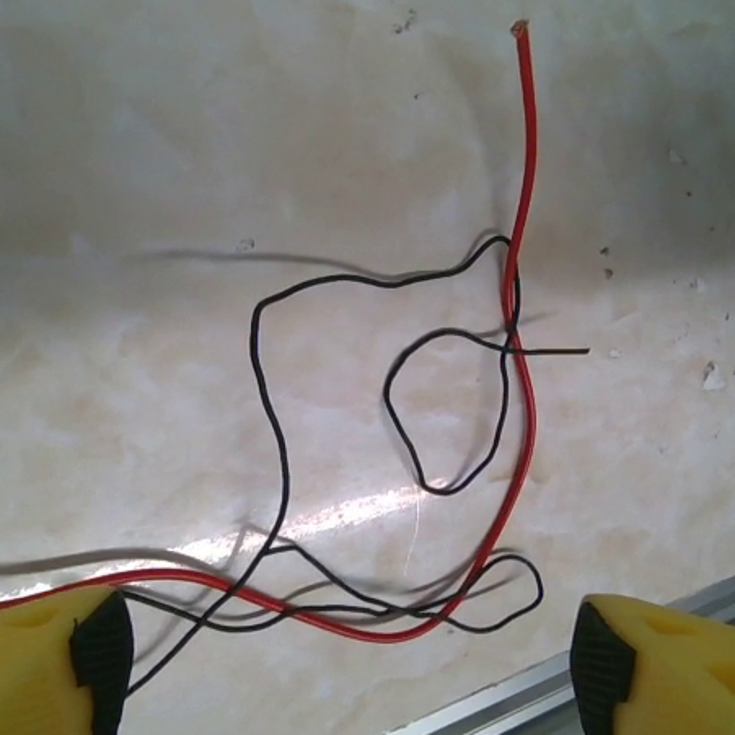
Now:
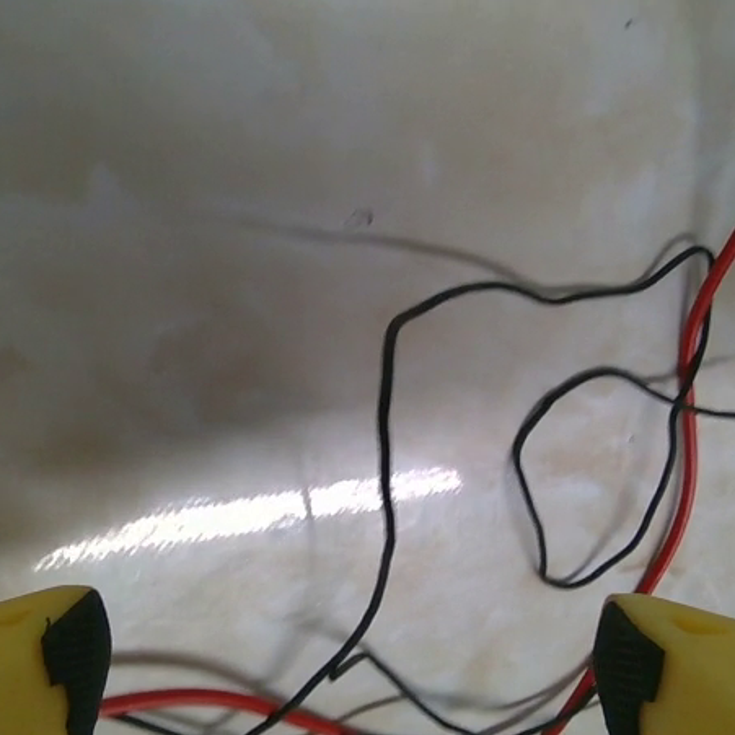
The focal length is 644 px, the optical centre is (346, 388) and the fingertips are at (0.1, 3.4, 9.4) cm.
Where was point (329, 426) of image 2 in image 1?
[244, 385]
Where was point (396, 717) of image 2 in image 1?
[328, 596]
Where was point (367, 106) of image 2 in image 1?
[240, 173]
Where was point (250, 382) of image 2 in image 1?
[184, 358]
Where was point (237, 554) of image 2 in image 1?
[191, 478]
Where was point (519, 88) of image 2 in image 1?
[344, 148]
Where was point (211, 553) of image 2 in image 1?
[173, 478]
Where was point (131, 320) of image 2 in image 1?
[103, 324]
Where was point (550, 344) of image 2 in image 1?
[398, 316]
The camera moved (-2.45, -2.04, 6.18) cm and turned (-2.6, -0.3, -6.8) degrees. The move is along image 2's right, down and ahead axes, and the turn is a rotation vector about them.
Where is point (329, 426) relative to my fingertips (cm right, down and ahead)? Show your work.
Match in image 1: (244, 385)
Lens distortion: small
Without the rotation = (244, 385) rotated by (2.6, 0.3, 6.8) degrees = (250, 344)
Disparity in y = 344 - 426 = -82 px
Pixels from centre = 344 - 388 = -44 px
Depth = (focal length * move down - pixels from centre * move ahead) / disparity = (644 * (-2.04) - (-44) * 6.18) / (-82) = (-1313.76 - (-271.92)) / (-82) = -1041.84 / (-82) = 12.7 cm
Right of the camera = (x - centre x) * depth / focal length = (329 - 346) * 12.7 / 644 = -0.3 cm
Down from the camera = (y - centre y) * depth / focal length = (426 - 388) * 12.7 / 644 = 0.7 cm
From the fingertips = (right, down, depth) - fingertips = (-0.3, 0.7, 12.7) - (0.1, 3.4, 9.4) = (-0.4, -2.7, 3.3) cm
Between the fingers? no
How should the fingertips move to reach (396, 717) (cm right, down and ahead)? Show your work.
Match in image 1: (328, 596)
Lens distortion: small
Without the rotation = (328, 596) rotated by (2.6, 0.3, 6.8) degrees = (309, 561)
Disparity in y = 561 - 717 = -156 px
Pixels from centre = 561 - 388 = 173 px
Depth = (focal length * move down - pixels from centre * move ahead) / disparity = (644 * (-2.04) - 173 * 6.18) / (-156) = (-1313.76 - 1069.14) / (-156) = -2382.9 / (-156) = 15.3 cm
Right of the camera = (x - centre x) * depth / focal length = (396 - 346) * 15.3 / 644 = 1.2 cm
Down from the camera = (y - centre y) * depth / focal length = (717 - 388) * 15.3 / 644 = 7.8 cm
From the fingertips = (right, down, depth) - fingertips = (1.2, 7.8, 15.3) - (0.1, 3.4, 9.4) = (1.1, 4.4, 5.9) cm
Between the fingers? no
